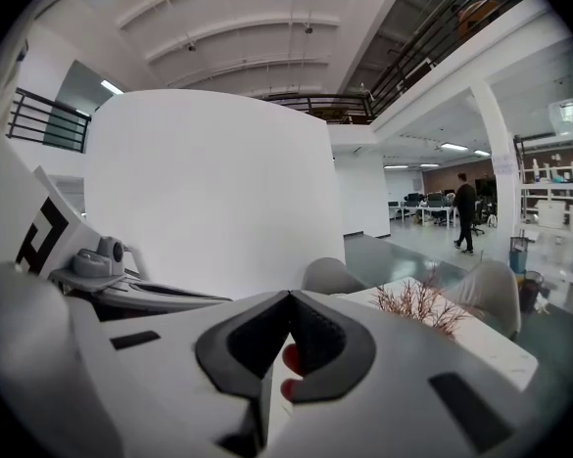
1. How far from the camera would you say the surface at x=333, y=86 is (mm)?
Seen from the camera, the surface at x=333, y=86 lies at a depth of 4089 mm.
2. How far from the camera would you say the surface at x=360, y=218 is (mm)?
Seen from the camera, the surface at x=360, y=218 lies at a depth of 4536 mm.
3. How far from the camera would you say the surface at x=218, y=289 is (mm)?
Seen from the camera, the surface at x=218, y=289 lies at a depth of 1540 mm.
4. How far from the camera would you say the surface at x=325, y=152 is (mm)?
Seen from the camera, the surface at x=325, y=152 lies at a depth of 1411 mm.
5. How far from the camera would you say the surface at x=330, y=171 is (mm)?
Seen from the camera, the surface at x=330, y=171 lies at a depth of 1443 mm.
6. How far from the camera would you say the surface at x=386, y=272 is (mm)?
Seen from the camera, the surface at x=386, y=272 lies at a depth of 2313 mm.
